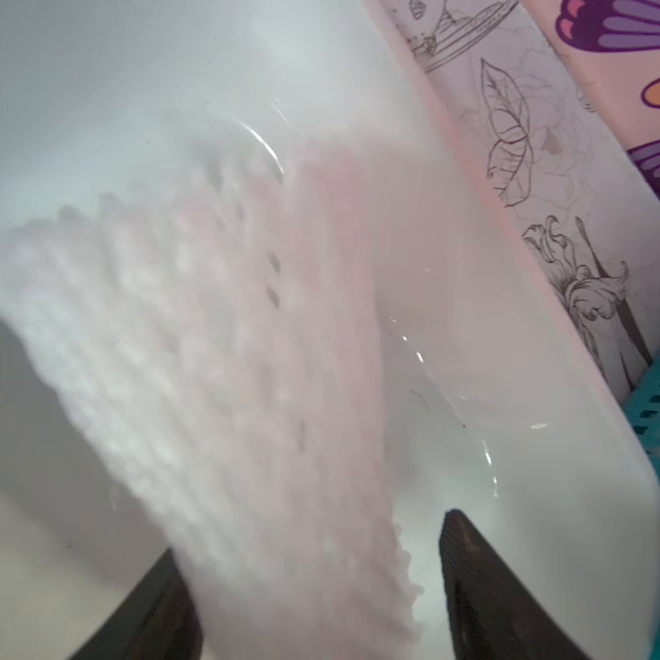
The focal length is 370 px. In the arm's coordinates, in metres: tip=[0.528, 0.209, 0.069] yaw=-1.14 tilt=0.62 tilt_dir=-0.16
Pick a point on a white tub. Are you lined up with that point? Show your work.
White tub: at (523, 366)
Going straight down, the gripper lands at: (279, 469)
Gap right in the picture ~ 0.068 m
Gap up in the picture ~ 0.040 m
Picture right, in the arm's axes = (cos(yaw), sin(yaw)) = (cos(-1.14), sin(-1.14)) = (0.418, -0.909)
Picture up, in the arm's axes = (-sin(yaw), cos(yaw)) = (0.909, 0.418)
Move = gap right * picture right + gap up * picture up = 0.068 * (0.418, -0.909) + 0.040 * (0.909, 0.418) = (0.065, -0.045) m
New position = tip + move = (0.528, 0.209) + (0.065, -0.045) = (0.593, 0.164) m
Distance to move = sqrt(0.065**2 + (-0.045)**2) = 0.079 m
Lined up (within 0.02 m)? 0.079 >= 0.02, so no
